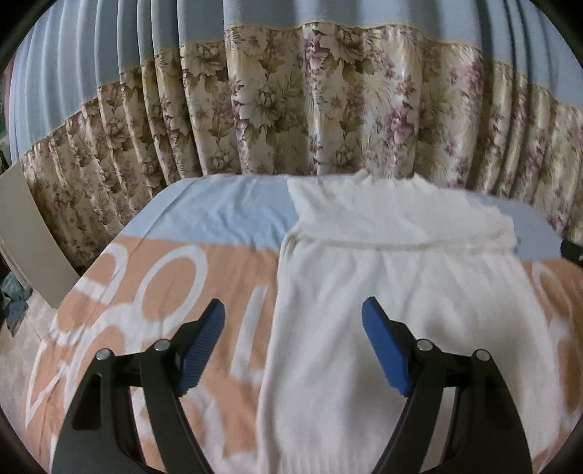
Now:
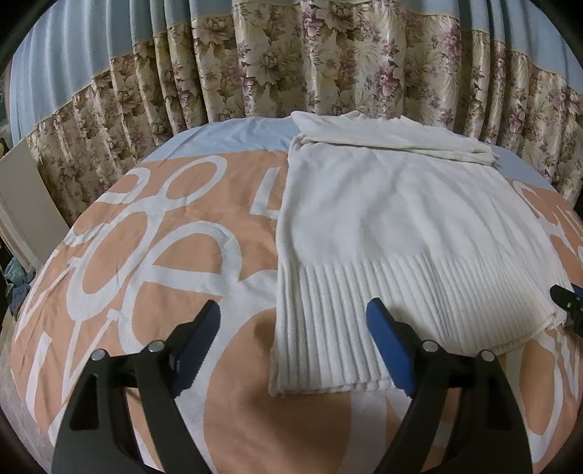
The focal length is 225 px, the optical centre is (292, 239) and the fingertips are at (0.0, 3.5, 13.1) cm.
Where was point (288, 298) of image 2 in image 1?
out of view
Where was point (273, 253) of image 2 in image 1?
[254, 434]
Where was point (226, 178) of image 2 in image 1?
[205, 299]
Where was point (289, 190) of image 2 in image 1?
[274, 345]
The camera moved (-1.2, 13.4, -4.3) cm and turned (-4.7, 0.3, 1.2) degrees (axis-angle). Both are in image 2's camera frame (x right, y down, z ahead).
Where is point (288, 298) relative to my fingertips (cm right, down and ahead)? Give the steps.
In image 1: out of view, so can't triangulate
Depth ≈ 14.3 cm
Right of the camera = (x - centre x) * depth / focal length = (288 - 292) * 14.3 / 225 = -0.3 cm
Down from the camera = (y - centre y) * depth / focal length = (298 - 239) * 14.3 / 225 = 3.7 cm
From the fingertips = (right, down, depth) - fingertips = (-0.3, 3.7, 14.3) - (0.0, 3.5, 13.1) = (-0.3, 0.2, 1.2) cm
Between the fingers? maybe
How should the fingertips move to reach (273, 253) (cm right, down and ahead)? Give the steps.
In image 1: (254, 434)
Lens distortion: too large to triangulate
Depth ≈ 18.3 cm
Right of the camera = (x - centre x) * depth / focal length = (273 - 292) * 18.3 / 225 = -1.5 cm
Down from the camera = (y - centre y) * depth / focal length = (253 - 239) * 18.3 / 225 = 1.1 cm
From the fingertips = (right, down, depth) - fingertips = (-1.5, 1.1, 18.3) - (0.0, 3.5, 13.1) = (-1.5, -2.4, 5.2) cm
Between the fingers? no
